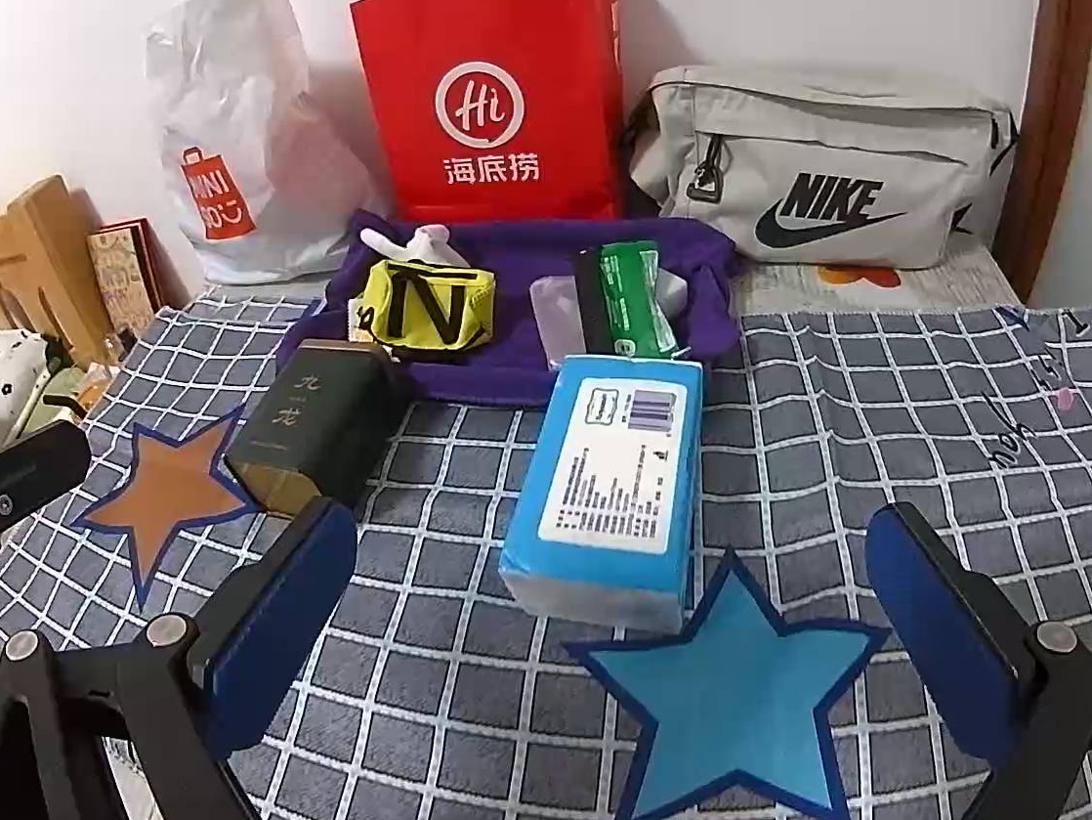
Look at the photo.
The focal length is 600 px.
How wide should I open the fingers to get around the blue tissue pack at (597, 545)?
It measures about 0.091 meters.
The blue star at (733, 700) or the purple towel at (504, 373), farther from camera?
The purple towel is the more distant one.
